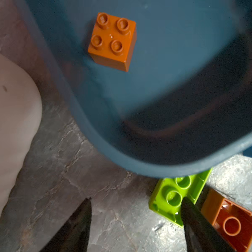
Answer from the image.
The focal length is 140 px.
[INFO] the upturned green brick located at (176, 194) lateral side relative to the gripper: Right.
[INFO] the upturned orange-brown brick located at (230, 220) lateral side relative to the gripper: Right.
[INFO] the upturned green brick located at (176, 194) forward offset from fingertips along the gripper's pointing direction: 2.2 cm.
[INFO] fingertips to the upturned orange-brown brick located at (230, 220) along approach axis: 0.6 cm.
